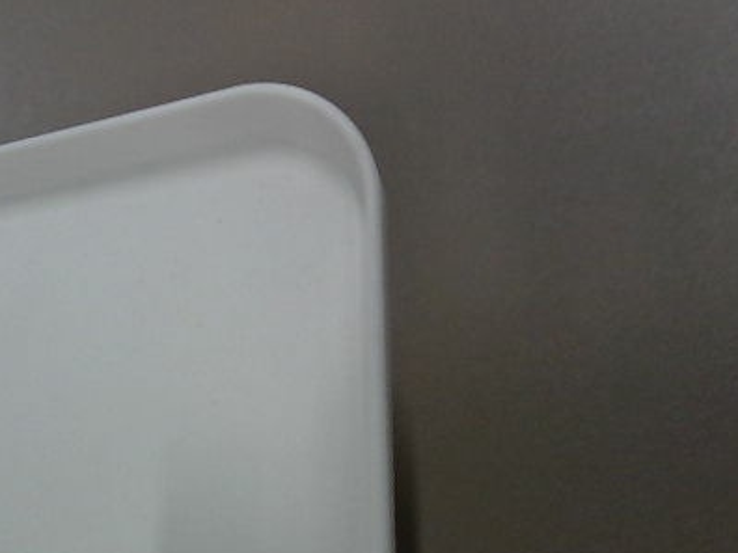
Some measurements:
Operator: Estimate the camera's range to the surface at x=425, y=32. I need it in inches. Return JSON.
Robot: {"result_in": 11.4}
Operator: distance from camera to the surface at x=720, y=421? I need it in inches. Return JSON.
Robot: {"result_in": 8.5}
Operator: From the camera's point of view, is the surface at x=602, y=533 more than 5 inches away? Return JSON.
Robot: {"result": true}
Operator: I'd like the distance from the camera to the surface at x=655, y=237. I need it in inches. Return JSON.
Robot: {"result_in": 9.4}
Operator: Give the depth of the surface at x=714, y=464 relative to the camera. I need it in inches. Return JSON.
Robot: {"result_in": 8.4}
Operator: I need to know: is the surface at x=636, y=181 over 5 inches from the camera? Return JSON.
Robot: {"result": true}
